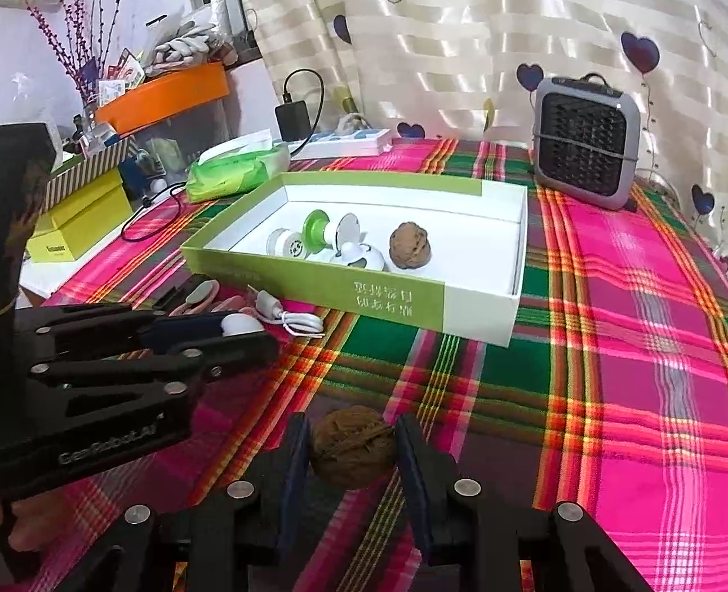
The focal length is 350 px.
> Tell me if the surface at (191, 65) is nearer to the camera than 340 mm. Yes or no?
No.
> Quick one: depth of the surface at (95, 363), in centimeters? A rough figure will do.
9 cm.
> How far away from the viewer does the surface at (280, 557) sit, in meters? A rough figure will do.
0.06 m.
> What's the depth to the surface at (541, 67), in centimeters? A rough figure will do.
37 cm.
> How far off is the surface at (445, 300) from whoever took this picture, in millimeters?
172 mm.
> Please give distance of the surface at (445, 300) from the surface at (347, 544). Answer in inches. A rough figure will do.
5 in.
